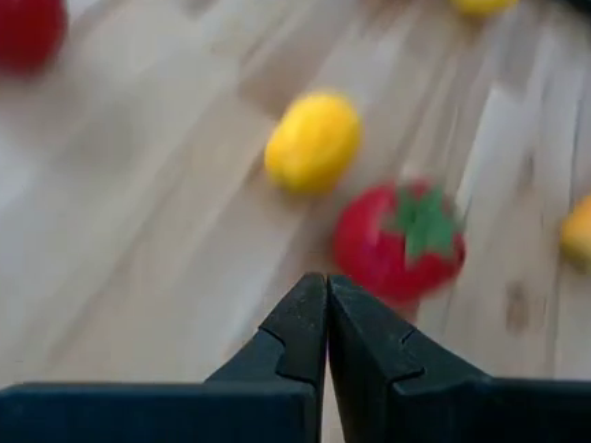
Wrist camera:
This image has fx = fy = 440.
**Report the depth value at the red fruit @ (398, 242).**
~0.209 m.

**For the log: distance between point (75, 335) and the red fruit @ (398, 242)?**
~0.156 m.

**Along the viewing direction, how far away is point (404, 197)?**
~0.219 m.

